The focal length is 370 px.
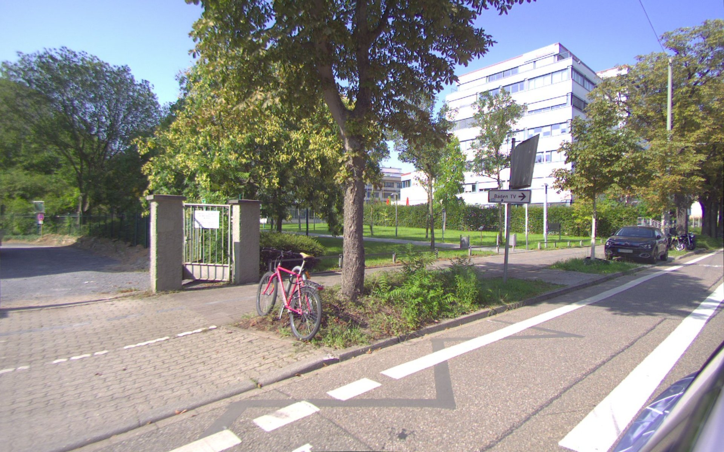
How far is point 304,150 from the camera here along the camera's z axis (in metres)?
12.1

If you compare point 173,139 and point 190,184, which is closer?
point 190,184

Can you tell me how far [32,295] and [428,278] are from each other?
7913mm

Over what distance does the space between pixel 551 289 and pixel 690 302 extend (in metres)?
2.38

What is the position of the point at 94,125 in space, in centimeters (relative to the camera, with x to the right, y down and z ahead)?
(-1853, -654, 2644)

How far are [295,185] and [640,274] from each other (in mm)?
11028

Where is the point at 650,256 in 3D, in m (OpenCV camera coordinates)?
(11.99, 1.37, 15.30)

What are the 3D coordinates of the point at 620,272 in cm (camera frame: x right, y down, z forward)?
(802, 151, 1142)

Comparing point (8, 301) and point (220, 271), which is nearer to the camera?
point (8, 301)

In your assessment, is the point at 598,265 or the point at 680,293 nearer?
the point at 680,293

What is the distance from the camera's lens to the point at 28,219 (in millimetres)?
32814

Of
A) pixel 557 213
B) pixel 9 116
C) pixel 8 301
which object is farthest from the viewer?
pixel 557 213

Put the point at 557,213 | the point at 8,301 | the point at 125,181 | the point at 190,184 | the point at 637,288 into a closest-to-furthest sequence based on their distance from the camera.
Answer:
the point at 8,301 → the point at 637,288 → the point at 190,184 → the point at 125,181 → the point at 557,213

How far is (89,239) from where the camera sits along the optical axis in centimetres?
2727

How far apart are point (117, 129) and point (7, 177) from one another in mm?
10395

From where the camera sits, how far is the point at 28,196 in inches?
1353

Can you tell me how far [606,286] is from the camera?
30.6 feet

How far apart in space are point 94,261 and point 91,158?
20.7 metres

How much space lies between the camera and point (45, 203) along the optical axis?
108 feet

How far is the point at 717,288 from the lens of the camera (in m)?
8.84

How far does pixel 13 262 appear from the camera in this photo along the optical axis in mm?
15966

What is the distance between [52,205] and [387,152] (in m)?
30.8

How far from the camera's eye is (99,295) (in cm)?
740
